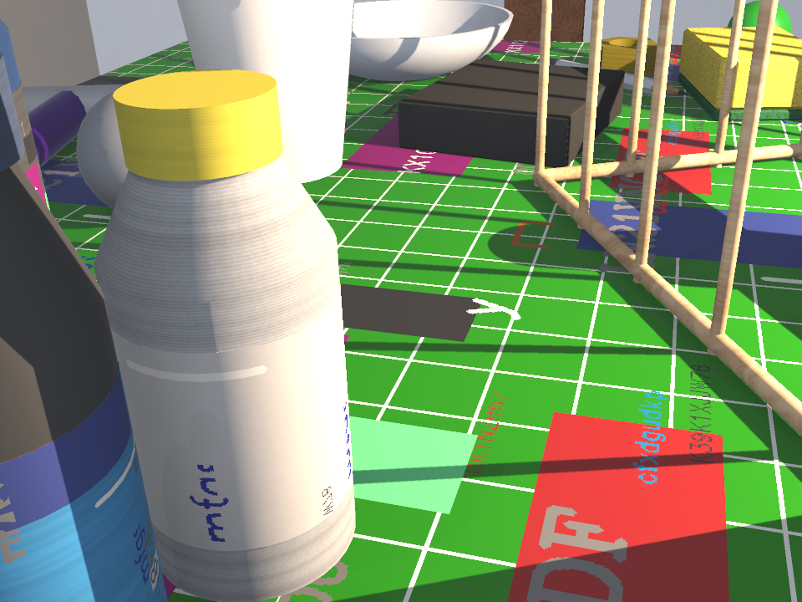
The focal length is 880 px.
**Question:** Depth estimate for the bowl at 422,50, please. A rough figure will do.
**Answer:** 563 millimetres

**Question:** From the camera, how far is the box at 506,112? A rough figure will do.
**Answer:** 440 millimetres

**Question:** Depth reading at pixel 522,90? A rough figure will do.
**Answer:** 476 millimetres

